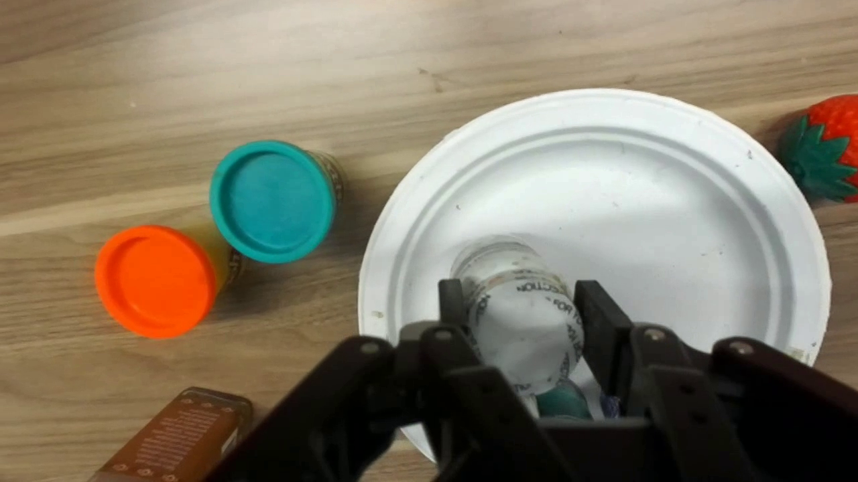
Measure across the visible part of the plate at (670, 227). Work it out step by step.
True size: about 19.4 cm
Edge pixels: (382, 209), (820, 232)
Size in pixels = sqrt((820 - 382)^2 + (232 - 209)^2) = 439 px
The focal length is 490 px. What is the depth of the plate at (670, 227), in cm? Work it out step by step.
Distance = focal length * true size / size in pixels = 490 * 19.4 / 439 = 21.7 cm
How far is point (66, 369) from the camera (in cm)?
29.3
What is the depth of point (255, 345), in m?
0.278
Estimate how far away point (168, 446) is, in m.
0.238
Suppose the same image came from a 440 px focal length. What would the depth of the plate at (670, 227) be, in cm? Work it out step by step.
Distance = focal length * true size / size in pixels = 440 * 19.4 / 439 = 19.4 cm
